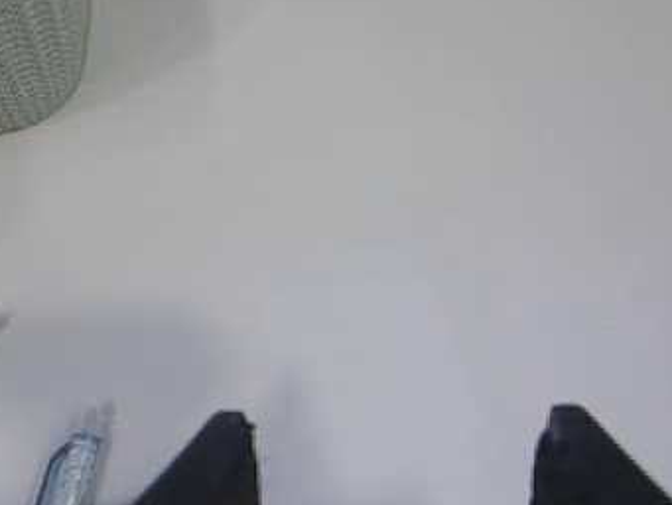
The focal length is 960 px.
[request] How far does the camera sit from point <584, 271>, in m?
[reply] Approximately 0.395 m.
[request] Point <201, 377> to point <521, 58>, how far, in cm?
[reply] Approximately 20.9 cm.
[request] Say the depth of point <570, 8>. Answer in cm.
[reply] Approximately 46.2 cm.
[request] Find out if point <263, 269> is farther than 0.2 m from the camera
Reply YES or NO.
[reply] YES.
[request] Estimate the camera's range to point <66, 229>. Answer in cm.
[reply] Approximately 40.2 cm.
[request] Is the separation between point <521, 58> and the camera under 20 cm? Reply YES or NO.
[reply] NO.
